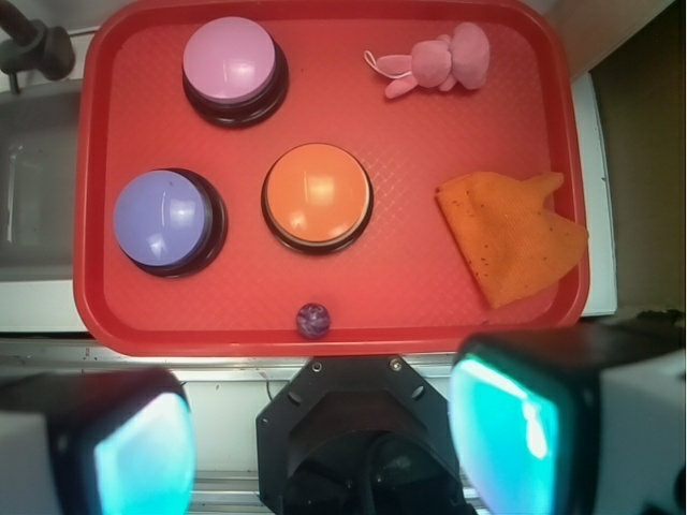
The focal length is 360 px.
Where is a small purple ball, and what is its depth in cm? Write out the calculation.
Location: (312, 318)
Endpoints: (296, 320), (330, 320)
Size in pixels = 330 - 296 = 34 px
Physical size: about 2.5 cm
Distance from the camera = focal length * physical size / size in pixels = 360 * 2.5 / 34 = 26.5 cm
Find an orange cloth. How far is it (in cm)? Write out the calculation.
Location: (512, 235)
Endpoints: (493, 172), (544, 290)
Size in pixels = sqrt((544 - 493)^2 + (290 - 172)^2) = 129 px
Physical size: about 10.0 cm
Distance from the camera = focal length * physical size / size in pixels = 360 * 10.0 / 129 = 27.9 cm
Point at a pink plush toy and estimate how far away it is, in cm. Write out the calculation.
Location: (441, 60)
Endpoints: (392, 79), (488, 50)
Size in pixels = sqrt((488 - 392)^2 + (79 - 50)^2) = 100 px
Physical size: about 7.4 cm
Distance from the camera = focal length * physical size / size in pixels = 360 * 7.4 / 100 = 26.6 cm
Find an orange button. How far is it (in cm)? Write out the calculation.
Location: (317, 199)
Endpoints: (262, 197), (370, 197)
Size in pixels = 370 - 262 = 108 px
Physical size: about 7.7 cm
Distance from the camera = focal length * physical size / size in pixels = 360 * 7.7 / 108 = 25.7 cm
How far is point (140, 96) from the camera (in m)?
0.29
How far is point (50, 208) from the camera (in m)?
0.28
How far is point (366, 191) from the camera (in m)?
0.25
